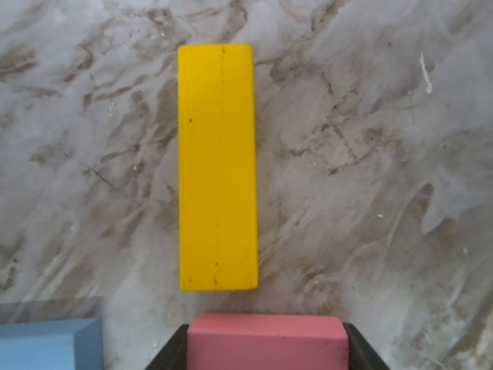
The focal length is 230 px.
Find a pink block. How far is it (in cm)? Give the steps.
Position in the image: (264, 363)
Edges: (187, 361), (347, 365)
Size in the image = √((347 - 187)² + (365 - 361)²) = 160 px
Real size ≈ 5.8 cm
Distance = focal length · real size / size in the image = 230 · 5.8 / 160 = 8.3 cm
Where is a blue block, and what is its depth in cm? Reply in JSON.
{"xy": [28, 367], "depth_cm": 8.6}
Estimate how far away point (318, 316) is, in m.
0.096
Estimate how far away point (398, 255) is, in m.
0.103
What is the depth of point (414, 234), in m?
0.103
